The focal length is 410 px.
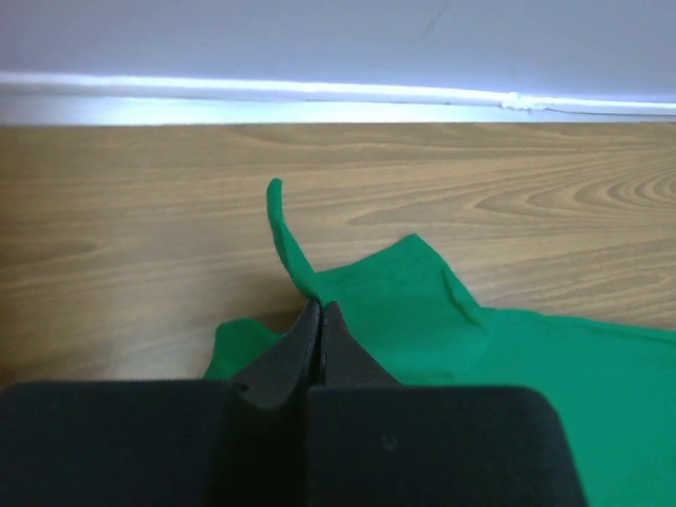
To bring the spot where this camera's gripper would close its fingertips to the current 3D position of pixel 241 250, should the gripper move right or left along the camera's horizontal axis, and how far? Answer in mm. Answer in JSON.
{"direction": "left", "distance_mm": 53}

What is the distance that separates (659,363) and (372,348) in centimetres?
23.0

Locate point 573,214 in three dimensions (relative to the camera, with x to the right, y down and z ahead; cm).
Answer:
(18.2, -3.4, 32.1)

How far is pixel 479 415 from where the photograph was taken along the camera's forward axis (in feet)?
0.105

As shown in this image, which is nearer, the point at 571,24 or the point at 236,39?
the point at 236,39

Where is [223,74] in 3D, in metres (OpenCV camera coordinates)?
(-0.075, -0.118, 0.264)

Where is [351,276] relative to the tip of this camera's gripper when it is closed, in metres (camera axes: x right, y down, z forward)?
(0.013, -0.008, 0.108)

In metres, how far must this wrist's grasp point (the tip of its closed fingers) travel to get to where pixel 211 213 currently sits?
0.130

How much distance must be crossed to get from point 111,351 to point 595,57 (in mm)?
374

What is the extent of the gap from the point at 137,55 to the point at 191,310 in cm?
15.0

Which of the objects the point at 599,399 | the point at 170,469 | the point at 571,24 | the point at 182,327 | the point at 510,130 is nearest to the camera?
the point at 170,469

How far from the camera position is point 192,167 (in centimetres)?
25.0

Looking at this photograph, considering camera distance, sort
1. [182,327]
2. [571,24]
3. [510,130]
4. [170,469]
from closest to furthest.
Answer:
[170,469]
[182,327]
[571,24]
[510,130]

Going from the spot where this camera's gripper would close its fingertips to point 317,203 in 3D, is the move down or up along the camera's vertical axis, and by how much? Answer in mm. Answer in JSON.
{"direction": "up", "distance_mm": 54}

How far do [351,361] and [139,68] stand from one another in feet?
0.794

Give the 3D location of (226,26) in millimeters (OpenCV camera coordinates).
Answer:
(-62, -126, 223)

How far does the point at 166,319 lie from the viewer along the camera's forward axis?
0.231 meters

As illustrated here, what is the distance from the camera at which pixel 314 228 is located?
0.864ft

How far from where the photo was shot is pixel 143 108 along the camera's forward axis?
0.250 metres

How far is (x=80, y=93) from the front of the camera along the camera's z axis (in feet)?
0.797

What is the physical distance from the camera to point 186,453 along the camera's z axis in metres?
0.031

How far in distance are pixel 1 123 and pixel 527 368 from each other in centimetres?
34.9

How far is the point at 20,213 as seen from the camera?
0.222 meters

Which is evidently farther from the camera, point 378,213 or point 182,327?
point 378,213

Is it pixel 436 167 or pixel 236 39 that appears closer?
pixel 236 39

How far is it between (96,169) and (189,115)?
63 millimetres

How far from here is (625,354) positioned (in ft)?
0.979
